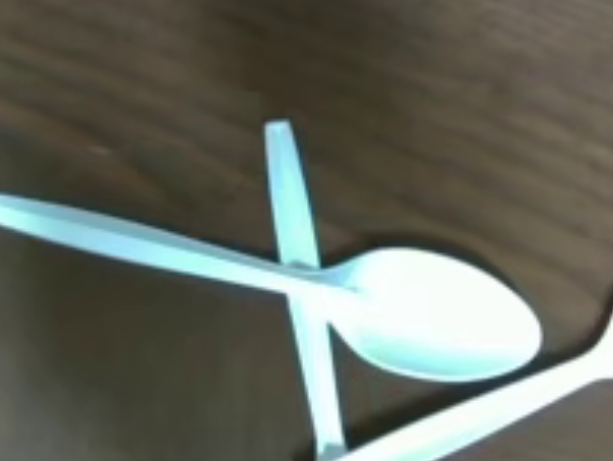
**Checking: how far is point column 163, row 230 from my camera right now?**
29.8 cm

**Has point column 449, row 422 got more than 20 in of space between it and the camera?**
No

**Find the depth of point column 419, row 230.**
31.6 cm

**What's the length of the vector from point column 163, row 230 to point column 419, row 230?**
8.0 cm

